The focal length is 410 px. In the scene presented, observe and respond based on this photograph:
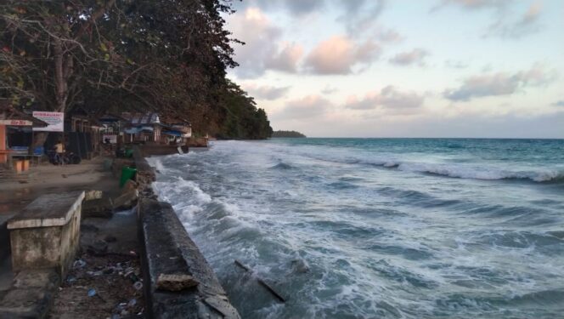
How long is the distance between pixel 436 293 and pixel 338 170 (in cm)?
1855

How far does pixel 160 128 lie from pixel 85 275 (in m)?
40.4

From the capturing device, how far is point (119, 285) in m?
4.04

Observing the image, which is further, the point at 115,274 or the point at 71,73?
the point at 71,73

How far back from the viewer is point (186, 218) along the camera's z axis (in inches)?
325

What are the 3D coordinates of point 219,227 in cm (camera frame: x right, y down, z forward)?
(-112, 122, 731)

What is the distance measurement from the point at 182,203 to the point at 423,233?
5490 millimetres

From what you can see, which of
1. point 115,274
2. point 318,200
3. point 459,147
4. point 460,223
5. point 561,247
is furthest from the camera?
point 459,147

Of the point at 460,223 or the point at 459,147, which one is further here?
the point at 459,147

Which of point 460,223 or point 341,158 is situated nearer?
point 460,223

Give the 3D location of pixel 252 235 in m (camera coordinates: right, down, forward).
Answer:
(-0.48, 1.25, 6.70)

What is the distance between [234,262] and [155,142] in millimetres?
38404

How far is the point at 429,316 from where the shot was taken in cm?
414

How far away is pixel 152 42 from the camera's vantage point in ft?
40.0

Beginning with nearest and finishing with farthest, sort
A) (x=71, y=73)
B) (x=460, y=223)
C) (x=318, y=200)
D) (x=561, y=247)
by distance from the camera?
(x=561, y=247) < (x=460, y=223) < (x=318, y=200) < (x=71, y=73)

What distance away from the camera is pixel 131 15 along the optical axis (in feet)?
41.9

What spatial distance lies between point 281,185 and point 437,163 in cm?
1741

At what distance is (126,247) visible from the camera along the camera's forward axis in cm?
538

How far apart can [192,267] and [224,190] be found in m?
9.37

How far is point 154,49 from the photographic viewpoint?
1297cm

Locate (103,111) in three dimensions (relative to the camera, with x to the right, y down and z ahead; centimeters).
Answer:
(-965, -257, 2192)

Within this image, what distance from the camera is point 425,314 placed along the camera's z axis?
4.18 meters

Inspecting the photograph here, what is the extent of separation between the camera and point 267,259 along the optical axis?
5.64 m
